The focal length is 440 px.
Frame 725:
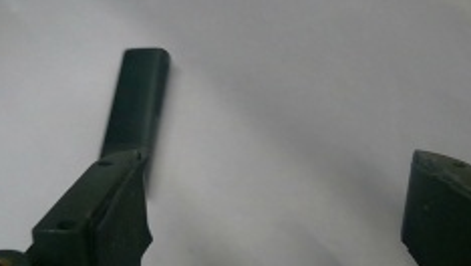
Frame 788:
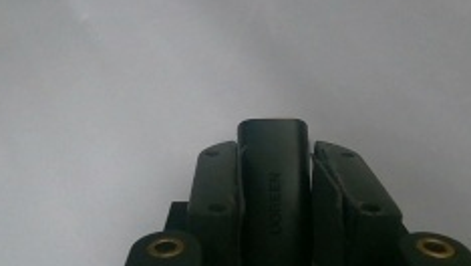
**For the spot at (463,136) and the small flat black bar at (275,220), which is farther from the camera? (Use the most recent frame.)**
The spot at (463,136)

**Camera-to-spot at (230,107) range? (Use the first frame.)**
15.9 centimeters

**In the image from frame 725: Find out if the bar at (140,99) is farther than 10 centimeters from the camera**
Yes

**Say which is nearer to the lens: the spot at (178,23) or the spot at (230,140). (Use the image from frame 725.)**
The spot at (230,140)

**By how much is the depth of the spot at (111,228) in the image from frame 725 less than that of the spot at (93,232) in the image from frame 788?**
3.3 centimeters

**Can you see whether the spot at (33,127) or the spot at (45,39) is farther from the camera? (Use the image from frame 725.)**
The spot at (45,39)

